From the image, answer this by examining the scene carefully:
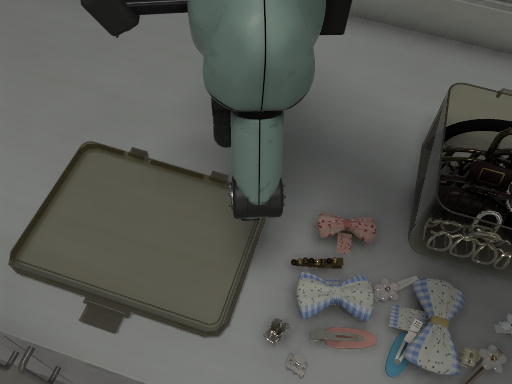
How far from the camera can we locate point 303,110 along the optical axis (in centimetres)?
57.0

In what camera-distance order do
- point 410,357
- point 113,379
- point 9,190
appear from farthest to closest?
point 113,379 → point 9,190 → point 410,357

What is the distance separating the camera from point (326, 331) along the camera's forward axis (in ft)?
1.385

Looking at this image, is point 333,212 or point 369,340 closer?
point 369,340

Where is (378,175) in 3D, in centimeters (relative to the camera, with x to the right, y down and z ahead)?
(13.5, -1.8, 52.4)

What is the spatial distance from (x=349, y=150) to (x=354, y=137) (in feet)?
0.068

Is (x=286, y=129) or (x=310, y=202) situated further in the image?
(x=286, y=129)

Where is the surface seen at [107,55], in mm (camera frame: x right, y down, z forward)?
(-188, -173, 603)

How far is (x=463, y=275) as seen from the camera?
1.526 feet

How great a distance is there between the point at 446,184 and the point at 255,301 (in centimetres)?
23.0

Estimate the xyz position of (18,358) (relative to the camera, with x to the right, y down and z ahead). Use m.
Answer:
(-0.453, 0.318, 0.908)

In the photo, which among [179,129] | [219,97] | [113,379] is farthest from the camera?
[113,379]

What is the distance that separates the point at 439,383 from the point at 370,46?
0.425 metres

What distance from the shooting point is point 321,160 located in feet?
1.744

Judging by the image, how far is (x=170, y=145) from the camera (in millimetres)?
532

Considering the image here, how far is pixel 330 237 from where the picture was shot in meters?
0.480

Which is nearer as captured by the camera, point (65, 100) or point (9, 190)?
point (9, 190)

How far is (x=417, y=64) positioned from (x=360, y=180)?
209mm

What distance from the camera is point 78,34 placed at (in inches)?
24.47

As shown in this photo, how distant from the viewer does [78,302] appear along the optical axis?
432mm

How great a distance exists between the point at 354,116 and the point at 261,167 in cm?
33.7

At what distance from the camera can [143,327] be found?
42.3 centimetres

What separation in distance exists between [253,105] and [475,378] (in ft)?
1.082
